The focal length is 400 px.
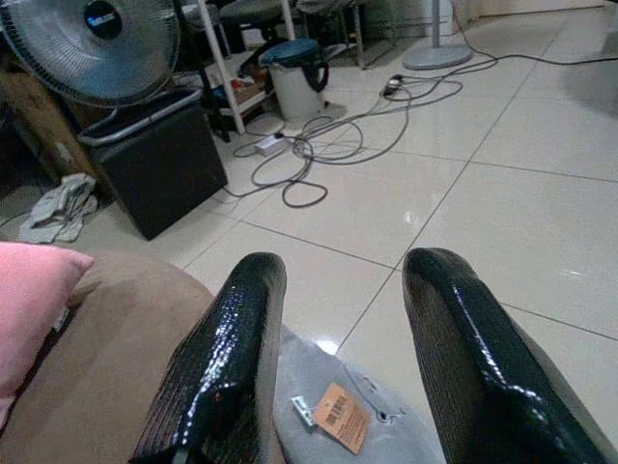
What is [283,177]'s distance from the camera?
1.430 meters

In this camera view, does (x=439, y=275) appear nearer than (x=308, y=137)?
Yes

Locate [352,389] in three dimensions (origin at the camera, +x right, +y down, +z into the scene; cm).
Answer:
(4.1, 15.6, 39.0)

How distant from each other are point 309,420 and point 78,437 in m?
0.203

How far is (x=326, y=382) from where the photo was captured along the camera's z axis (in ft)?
1.258

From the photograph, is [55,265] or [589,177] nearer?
[55,265]

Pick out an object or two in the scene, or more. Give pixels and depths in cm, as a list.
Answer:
- orange tag (334,417): 35.1 cm

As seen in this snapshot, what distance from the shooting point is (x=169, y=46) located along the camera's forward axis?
124.5 cm

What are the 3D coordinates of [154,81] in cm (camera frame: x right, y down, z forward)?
(-49.8, -47.0, 124.9)

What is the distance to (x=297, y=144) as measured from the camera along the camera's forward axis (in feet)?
5.264

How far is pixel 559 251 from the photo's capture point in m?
0.932

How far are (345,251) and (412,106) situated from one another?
0.888 meters

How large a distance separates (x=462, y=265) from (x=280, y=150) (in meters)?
1.556

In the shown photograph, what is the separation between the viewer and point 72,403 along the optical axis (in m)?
0.376

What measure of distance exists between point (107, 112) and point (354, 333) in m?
1.087

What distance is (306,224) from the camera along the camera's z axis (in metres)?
1.188

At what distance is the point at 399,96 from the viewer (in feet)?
5.801

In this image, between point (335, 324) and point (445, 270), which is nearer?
point (445, 270)
